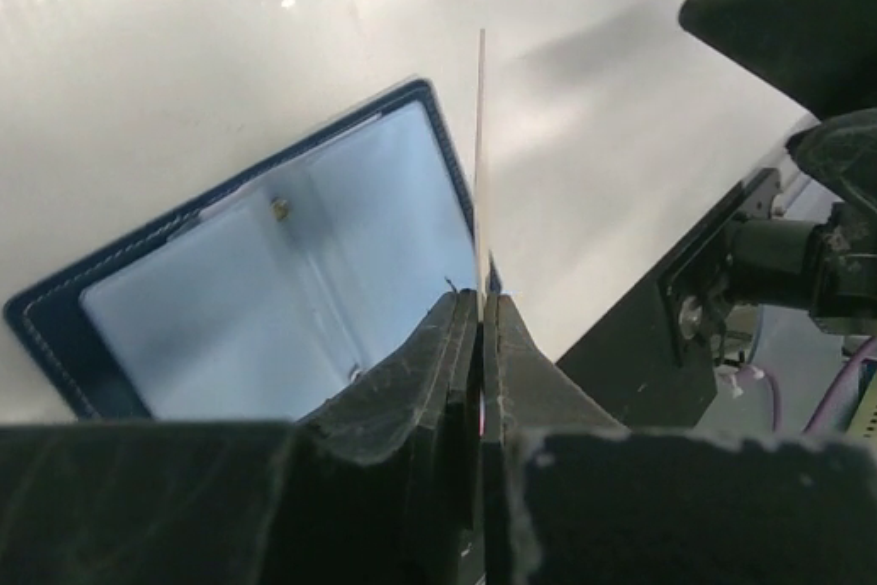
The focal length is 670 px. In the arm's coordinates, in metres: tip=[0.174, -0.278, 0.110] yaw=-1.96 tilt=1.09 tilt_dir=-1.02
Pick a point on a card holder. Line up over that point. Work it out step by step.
Card holder: pixel (248, 302)
Spot straight below the gripper: (270, 260)
Offset right in the image ≈ -0.009 m
Offset up in the image ≈ -0.013 m
Image right, in the arm's axes = (cos(yaw), sin(yaw)) = (cos(-1.96), sin(-1.96)) = (-0.379, -0.925)
Image up, in the arm's axes = (-sin(yaw), cos(yaw)) = (0.925, -0.379)
Move = offset right × image right + offset up × image up = -0.009 × (-0.379, -0.925) + (-0.013) × (0.925, -0.379) = (-0.009, 0.013) m
Target = tip + move = (0.174, -0.278) + (-0.009, 0.013) = (0.165, -0.265) m
Distance to move = √((-0.009)² + 0.013²) = 0.016 m
Lined up before moving (within 0.02 m)? 0.016 < 0.02, so yes
